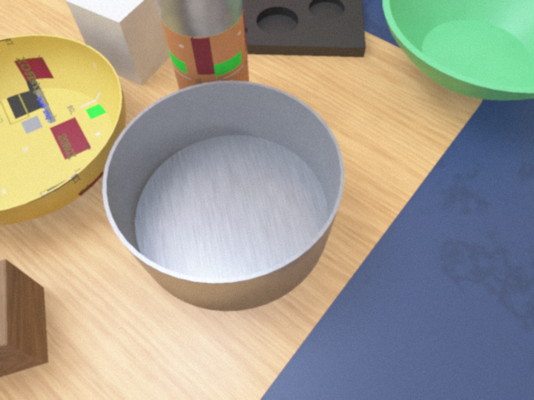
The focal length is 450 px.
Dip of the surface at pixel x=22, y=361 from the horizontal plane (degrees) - 90 degrees
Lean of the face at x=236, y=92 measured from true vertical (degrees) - 2 degrees
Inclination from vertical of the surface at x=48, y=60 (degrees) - 23 degrees
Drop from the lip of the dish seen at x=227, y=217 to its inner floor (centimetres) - 5 cm
